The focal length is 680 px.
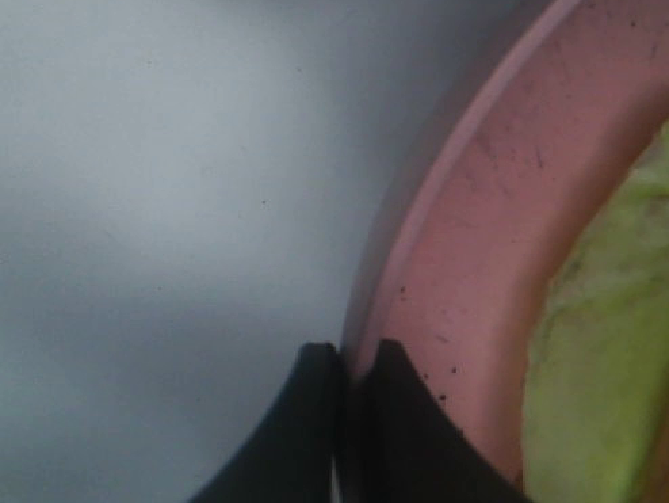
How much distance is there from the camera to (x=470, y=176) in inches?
4.74

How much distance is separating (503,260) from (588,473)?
0.155 feet

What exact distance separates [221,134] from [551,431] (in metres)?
0.137

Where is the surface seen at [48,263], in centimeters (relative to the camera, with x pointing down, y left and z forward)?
(0.4, 8.8, 21.2)

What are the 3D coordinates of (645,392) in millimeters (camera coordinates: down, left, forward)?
(28, -61, 135)

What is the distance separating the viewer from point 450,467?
0.261 feet

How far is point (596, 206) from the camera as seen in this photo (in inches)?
5.17

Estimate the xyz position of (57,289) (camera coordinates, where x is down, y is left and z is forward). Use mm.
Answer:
(12, 86, 216)

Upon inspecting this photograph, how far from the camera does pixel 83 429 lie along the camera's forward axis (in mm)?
232

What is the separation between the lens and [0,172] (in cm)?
20.0

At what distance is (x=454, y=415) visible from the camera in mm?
135

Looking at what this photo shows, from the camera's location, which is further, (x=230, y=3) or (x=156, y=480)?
(x=156, y=480)

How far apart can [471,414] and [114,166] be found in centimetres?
13.5

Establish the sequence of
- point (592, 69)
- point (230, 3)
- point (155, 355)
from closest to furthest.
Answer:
point (592, 69) < point (230, 3) < point (155, 355)

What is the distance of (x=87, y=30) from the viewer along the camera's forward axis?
19.8 centimetres

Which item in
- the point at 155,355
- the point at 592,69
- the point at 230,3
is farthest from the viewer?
the point at 155,355

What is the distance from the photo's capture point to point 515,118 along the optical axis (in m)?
0.119

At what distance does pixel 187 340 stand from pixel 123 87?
8.7 cm

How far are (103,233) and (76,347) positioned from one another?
0.039 metres

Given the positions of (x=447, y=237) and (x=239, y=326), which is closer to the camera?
(x=447, y=237)

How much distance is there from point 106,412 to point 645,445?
169mm

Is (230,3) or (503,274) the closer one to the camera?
(503,274)

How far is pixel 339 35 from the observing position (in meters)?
0.224
